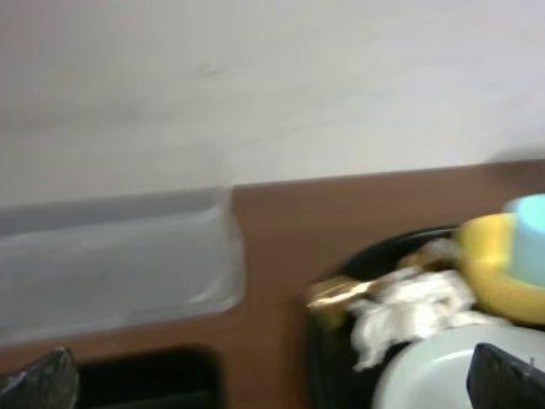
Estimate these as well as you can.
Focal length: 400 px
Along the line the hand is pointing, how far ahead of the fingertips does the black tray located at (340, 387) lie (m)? 0.140
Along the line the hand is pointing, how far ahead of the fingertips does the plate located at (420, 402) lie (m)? 0.118
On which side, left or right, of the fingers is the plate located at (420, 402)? right
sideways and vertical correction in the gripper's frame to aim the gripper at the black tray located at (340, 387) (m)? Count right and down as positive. 0.047, 0.162
